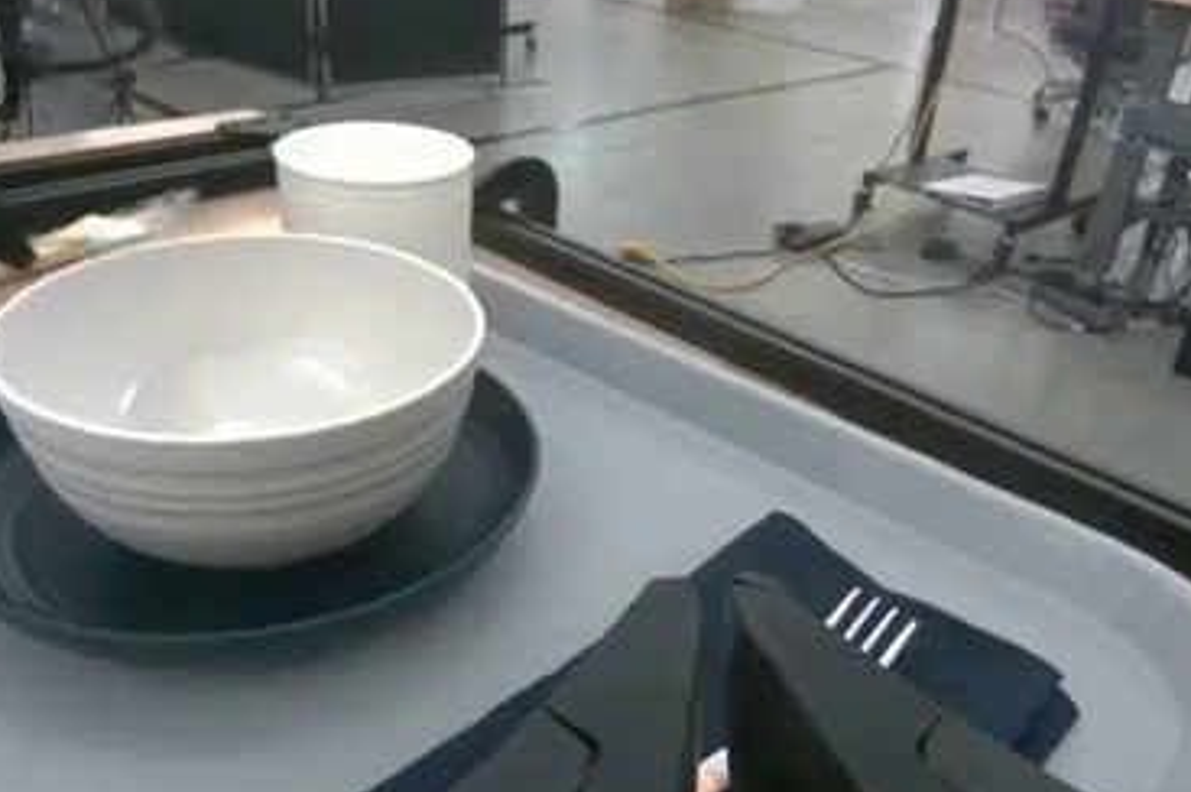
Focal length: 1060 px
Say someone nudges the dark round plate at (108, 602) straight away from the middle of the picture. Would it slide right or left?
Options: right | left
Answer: left
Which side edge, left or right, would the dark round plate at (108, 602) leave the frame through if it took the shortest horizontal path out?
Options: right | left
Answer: left
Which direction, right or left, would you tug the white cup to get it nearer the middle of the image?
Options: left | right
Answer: right
